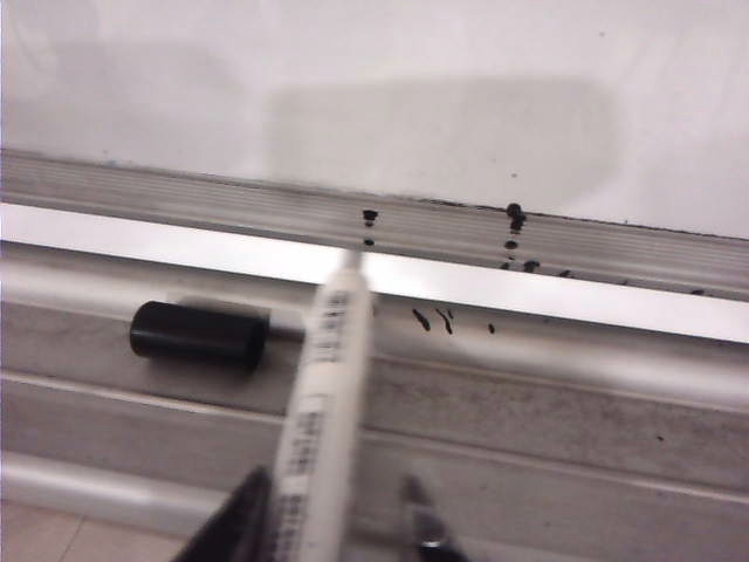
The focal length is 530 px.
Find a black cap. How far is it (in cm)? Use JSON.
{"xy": [197, 336], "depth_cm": 14.5}
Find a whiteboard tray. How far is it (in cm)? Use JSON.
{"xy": [562, 386], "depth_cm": 14.4}
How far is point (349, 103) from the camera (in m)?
0.126
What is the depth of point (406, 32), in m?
0.112
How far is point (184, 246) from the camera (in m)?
0.159
